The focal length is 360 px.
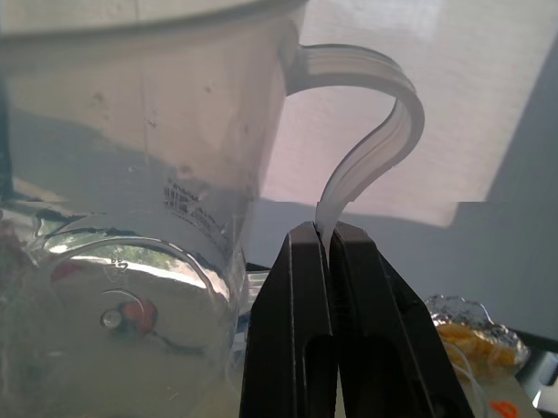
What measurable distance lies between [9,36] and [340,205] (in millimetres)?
200

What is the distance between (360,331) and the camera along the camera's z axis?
0.06 m

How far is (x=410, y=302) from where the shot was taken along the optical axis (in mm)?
67

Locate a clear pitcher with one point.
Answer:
[120, 128]

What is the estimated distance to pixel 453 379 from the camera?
0.191ft

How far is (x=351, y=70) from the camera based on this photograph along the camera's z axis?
0.07 meters

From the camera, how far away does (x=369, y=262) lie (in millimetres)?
73

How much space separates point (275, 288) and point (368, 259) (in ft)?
0.07

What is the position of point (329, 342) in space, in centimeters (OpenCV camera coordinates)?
(0.9, 2.3, 6.3)

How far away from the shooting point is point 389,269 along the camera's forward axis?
0.08 meters

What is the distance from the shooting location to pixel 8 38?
176 mm

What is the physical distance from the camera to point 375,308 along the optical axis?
0.07 m

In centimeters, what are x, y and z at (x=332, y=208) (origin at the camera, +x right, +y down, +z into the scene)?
(1.3, 0.0, 8.5)

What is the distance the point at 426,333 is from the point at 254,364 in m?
0.03

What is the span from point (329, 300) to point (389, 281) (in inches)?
0.48
